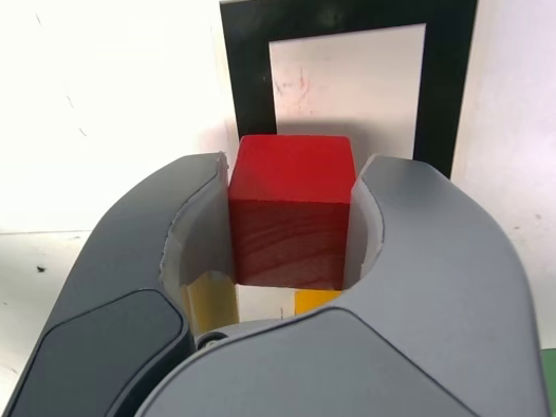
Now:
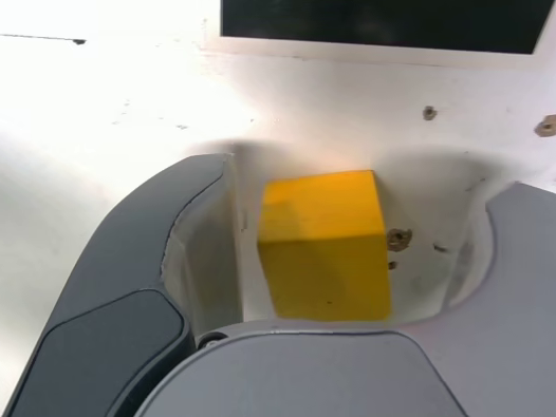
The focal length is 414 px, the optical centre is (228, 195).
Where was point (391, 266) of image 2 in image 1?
hidden
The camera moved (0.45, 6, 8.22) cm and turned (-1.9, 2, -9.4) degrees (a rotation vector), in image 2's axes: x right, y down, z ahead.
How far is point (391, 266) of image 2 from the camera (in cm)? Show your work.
In image 1: hidden, so can't triangulate
Estimated depth ≈ 17.9 cm
